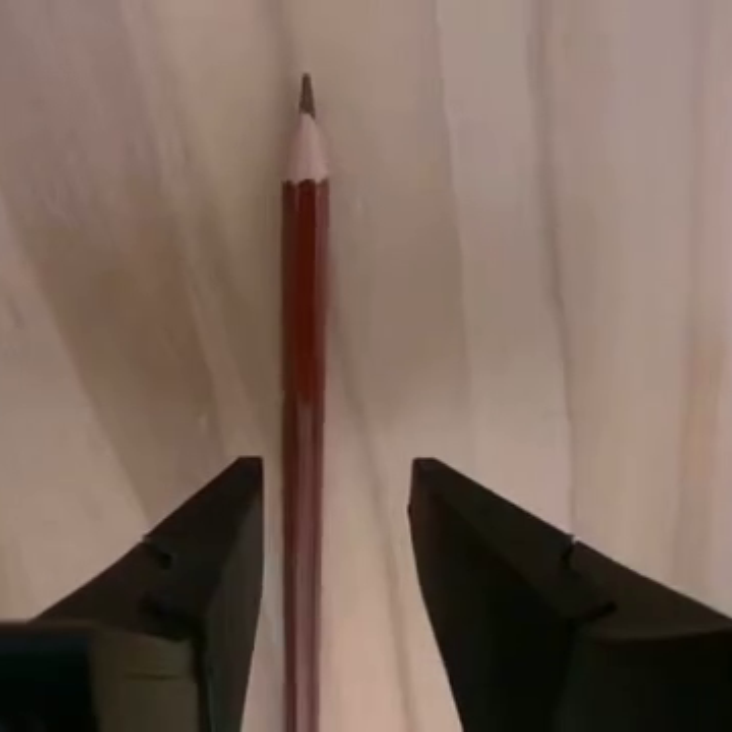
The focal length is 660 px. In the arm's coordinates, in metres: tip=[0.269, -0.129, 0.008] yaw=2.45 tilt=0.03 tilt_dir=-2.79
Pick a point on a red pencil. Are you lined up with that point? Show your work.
Red pencil: pixel (301, 346)
Where the gripper would land: (333, 436)
Offset right in the image ≈ -0.006 m
Offset up in the image ≈ 0.020 m
Image right, in the arm's axes = (cos(yaw), sin(yaw)) = (cos(2.45), sin(2.45)) = (-0.770, 0.638)
Image up, in the arm's axes = (-sin(yaw), cos(yaw)) = (-0.638, -0.770)
Move = offset right × image right + offset up × image up = -0.006 × (-0.770, 0.638) + 0.020 × (-0.638, -0.770) = (-0.008, -0.019) m
Target = tip + move = (0.269, -0.129) + (-0.008, -0.019) = (0.261, -0.148) m
Length of the move = √((-0.008)² + (-0.019)²) = 0.021 m
Lined up (within 0.02 m)? 0.021 ≥ 0.02, so no
